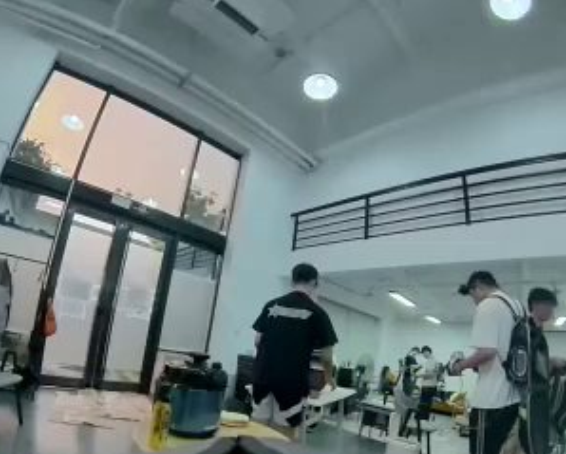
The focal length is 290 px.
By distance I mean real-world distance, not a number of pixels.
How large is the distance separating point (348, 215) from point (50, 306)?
454.3cm

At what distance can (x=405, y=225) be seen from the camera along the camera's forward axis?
13.811 ft

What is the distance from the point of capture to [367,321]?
724.0 cm

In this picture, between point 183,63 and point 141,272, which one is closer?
point 141,272

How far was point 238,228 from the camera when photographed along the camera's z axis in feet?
15.784

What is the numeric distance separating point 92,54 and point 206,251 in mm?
3495

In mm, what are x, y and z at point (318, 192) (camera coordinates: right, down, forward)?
(676, -665, 5690)

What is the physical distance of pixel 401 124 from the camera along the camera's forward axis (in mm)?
4936

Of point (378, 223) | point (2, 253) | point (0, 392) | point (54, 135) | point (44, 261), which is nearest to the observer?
point (0, 392)

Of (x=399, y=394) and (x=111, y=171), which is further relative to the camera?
(x=111, y=171)

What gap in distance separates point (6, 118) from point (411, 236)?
5.434 metres

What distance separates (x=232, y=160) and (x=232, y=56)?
1820mm

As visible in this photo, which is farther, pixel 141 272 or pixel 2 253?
pixel 141 272

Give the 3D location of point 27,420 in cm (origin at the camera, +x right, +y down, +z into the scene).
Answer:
(-216.3, 154.7, 146.4)

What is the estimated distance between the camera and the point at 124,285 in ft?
11.418

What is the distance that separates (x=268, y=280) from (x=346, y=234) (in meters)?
1.561

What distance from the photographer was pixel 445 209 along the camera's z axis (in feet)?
12.718

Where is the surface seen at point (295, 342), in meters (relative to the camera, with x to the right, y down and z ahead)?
(0.090, 0.703, 1.666)

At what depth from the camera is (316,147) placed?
19.379 ft

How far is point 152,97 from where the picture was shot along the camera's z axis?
13.742 feet

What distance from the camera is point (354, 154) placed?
5447 millimetres

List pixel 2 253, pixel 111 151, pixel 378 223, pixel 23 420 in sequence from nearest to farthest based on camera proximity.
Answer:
pixel 23 420, pixel 2 253, pixel 111 151, pixel 378 223

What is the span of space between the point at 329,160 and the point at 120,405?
5.457m
